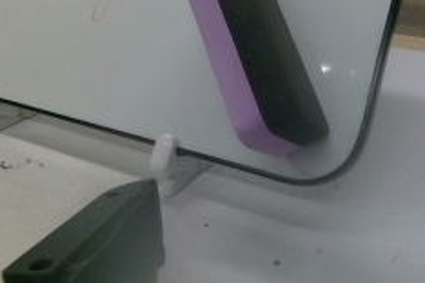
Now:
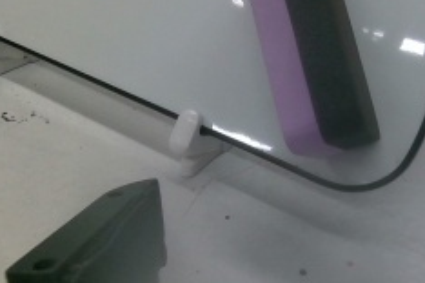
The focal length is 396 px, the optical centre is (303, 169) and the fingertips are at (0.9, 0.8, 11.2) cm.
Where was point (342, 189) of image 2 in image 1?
[304, 184]
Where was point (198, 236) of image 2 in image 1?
[181, 243]
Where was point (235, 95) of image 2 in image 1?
[202, 116]
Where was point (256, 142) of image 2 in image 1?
[224, 152]
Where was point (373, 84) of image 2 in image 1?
[318, 88]
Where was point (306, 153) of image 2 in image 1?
[262, 149]
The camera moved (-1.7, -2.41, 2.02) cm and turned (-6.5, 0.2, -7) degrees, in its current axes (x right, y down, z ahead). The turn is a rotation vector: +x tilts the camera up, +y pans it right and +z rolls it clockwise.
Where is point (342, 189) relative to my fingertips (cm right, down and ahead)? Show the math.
Same point in image 1: (304, 184)
Lens distortion: small
Without the rotation = (304, 184) rotated by (6.5, -0.2, 7) degrees = (304, 139)
Disparity in y = 139 - 189 = -50 px
Pixels from centre = 139 - 169 = -30 px
Depth = (focal length * move down - pixels from centre * move ahead) / disparity = (396 * (-2.41) - (-30) * 2.02) / (-50) = (-954.36 - (-60.6)) / (-50) = -893.76 / (-50) = 17.9 cm
Right of the camera = (x - centre x) * depth / focal length = (342 - 303) * 17.9 / 396 = 1.8 cm
Down from the camera = (y - centre y) * depth / focal length = (189 - 169) * 17.9 / 396 = 0.9 cm
From the fingertips = (right, down, depth) - fingertips = (1.8, 0.9, 17.9) - (0.9, 0.8, 11.2) = (0.9, 0.1, 6.7) cm
Between the fingers? no
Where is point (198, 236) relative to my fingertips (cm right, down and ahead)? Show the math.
Same point in image 1: (181, 243)
Lens distortion: small
Without the rotation = (181, 243) rotated by (6.5, -0.2, 7) degrees = (176, 182)
Disparity in y = 182 - 236 = -54 px
Pixels from centre = 182 - 169 = 13 px
Depth = (focal length * move down - pixels from centre * move ahead) / disparity = (396 * (-2.41) - 13 * 2.02) / (-54) = (-954.36 - 26.26) / (-54) = -980.62 / (-54) = 18.2 cm
Right of the camera = (x - centre x) * depth / focal length = (198 - 303) * 18.2 / 396 = -4.8 cm
Down from the camera = (y - centre y) * depth / focal length = (236 - 169) * 18.2 / 396 = 3.1 cm
From the fingertips = (right, down, depth) - fingertips = (-4.8, 3.1, 18.2) - (0.9, 0.8, 11.2) = (-5.7, 2.3, 7.0) cm
Between the fingers? no
